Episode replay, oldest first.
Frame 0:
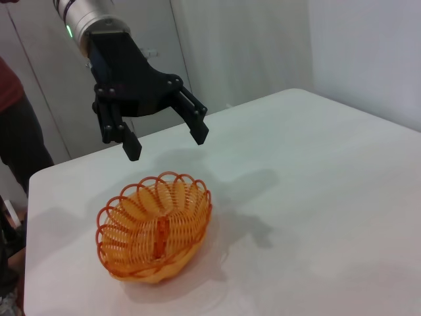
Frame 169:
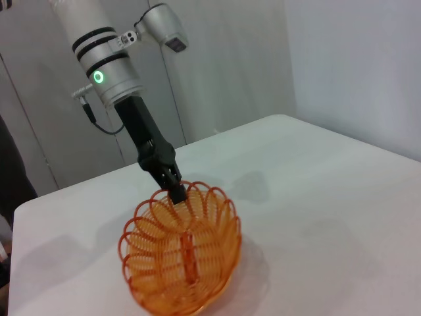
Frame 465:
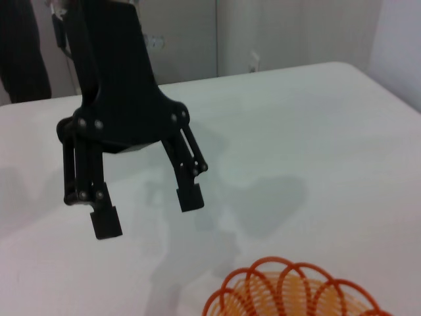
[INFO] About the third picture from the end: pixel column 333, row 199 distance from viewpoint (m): 0.527
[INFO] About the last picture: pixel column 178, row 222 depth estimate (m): 0.411
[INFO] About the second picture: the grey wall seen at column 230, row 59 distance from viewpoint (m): 1.215
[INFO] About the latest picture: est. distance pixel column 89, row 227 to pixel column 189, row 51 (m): 1.709
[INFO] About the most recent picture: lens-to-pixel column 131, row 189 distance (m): 0.452
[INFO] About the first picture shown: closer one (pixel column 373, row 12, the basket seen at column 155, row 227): basket seen at column 155, row 227
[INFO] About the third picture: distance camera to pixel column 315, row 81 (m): 0.674
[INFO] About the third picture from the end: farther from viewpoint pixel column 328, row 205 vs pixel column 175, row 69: pixel column 175, row 69
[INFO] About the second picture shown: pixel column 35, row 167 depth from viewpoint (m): 2.111
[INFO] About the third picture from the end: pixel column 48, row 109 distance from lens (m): 2.052
